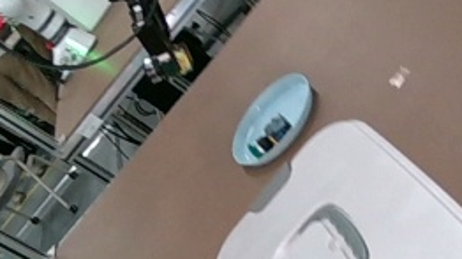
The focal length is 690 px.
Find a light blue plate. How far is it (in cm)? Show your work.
Pixel: (290, 97)
Endpoints: (239, 163), (307, 79)
Apparent span = √((307 − 239)² + (163 − 79)²) = 108 px
Physical span ≈ 18.4 cm
Depth = focal length × physical span / apparent span = 690 × 18.4 / 108 = 117.6 cm
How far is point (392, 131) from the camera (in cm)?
91.8
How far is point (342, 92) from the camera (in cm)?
107.4
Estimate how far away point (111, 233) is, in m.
1.464
